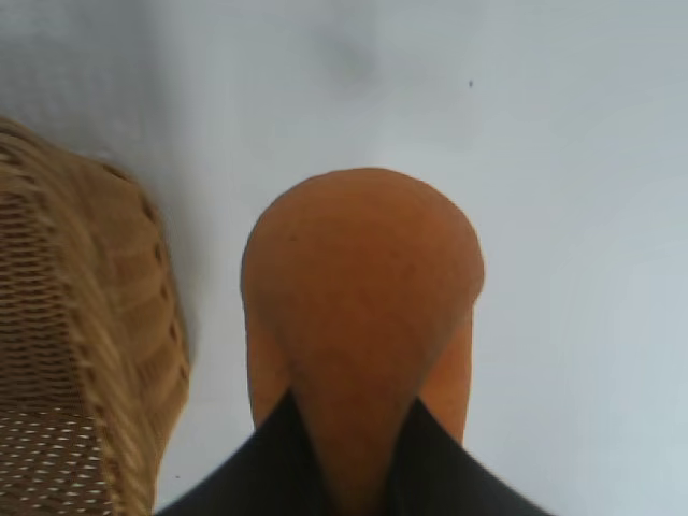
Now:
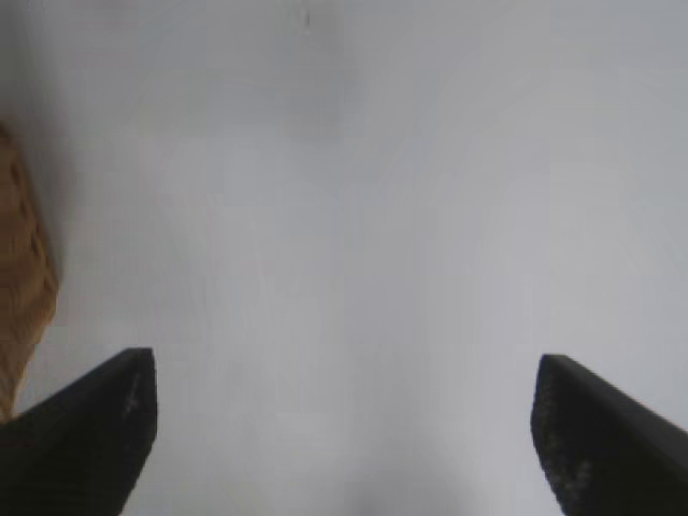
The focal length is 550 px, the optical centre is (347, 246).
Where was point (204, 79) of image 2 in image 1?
[361, 125]
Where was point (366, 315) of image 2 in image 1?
[524, 391]
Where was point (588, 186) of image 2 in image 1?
out of view
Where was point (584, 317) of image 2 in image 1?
out of view
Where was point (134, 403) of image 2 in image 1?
on the gripper
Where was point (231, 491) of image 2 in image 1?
out of view
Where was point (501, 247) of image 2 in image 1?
out of view
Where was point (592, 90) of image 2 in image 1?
out of view
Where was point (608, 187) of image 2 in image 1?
out of view
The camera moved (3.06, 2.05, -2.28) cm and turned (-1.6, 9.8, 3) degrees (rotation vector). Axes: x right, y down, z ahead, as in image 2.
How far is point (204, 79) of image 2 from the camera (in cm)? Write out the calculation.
Same point in image 1: (361, 125)
Lens distortion: small
Without the rotation = (361, 125) rotated by (1.6, -9.8, -3) degrees = (259, 109)
Shift in x = 259 - 204 = 55 px
Pixels from centre = 259 - 347 = -88 px
Depth = (focal length · move right - pixels from centre · move ahead) / shift = (550 · 3.06 - (-88) · (-2.28)) / 55 = (1683 - 200.64) / 55 = 1482.36 / 55 = 27.0 cm
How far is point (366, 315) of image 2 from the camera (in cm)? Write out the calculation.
Same point in image 1: (524, 391)
Lens distortion: small
Without the rotation = (524, 391) rotated by (1.6, -9.8, -3) degrees = (430, 363)
Shift in x = 430 - 366 = 64 px
Pixels from centre = 430 - 347 = 83 px
Depth = (focal length · move right - pixels from centre · move ahead) / shift = (550 · 3.06 - 83 · (-2.28)) / 64 = (1683 - (-189.24)) / 64 = 1872.24 / 64 = 29.3 cm
